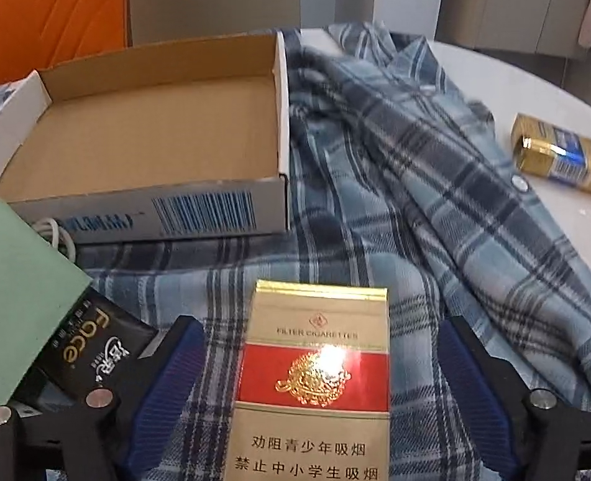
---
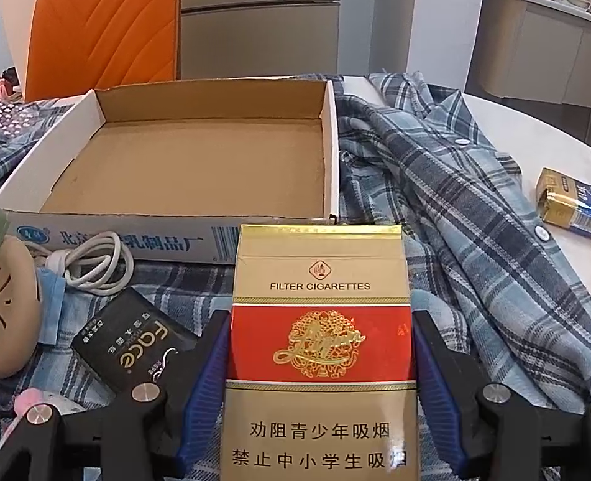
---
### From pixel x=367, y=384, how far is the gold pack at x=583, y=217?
9.6 in.

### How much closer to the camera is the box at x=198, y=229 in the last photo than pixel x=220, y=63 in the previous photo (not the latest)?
3.8 in.

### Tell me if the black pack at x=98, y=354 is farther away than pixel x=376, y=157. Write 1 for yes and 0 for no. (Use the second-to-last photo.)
0

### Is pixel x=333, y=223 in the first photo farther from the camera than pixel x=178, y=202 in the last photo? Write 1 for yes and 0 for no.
0

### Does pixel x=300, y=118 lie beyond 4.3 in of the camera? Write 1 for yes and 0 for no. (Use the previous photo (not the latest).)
1

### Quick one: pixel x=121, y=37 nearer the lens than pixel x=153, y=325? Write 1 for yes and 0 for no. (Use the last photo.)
0

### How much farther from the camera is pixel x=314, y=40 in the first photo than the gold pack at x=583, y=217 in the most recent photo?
6.0 in.

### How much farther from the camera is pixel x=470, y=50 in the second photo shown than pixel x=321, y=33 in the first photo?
26.6 in.

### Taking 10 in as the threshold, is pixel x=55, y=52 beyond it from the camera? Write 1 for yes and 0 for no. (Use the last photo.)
1

